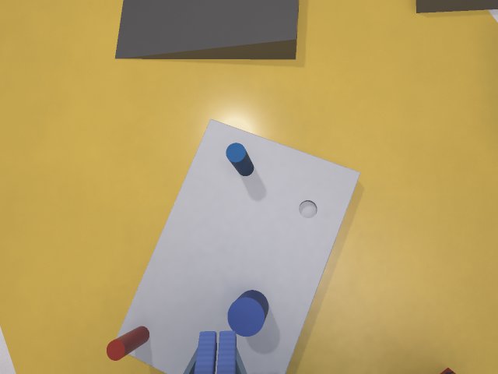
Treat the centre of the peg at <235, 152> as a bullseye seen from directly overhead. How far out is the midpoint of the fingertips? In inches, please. 3 inches.
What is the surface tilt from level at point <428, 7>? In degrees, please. 90 deg.
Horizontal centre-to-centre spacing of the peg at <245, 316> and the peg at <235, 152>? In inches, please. 3 inches.
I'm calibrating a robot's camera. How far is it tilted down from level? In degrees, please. 78 deg.
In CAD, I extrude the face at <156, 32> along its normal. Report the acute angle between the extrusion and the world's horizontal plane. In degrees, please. 80 deg.
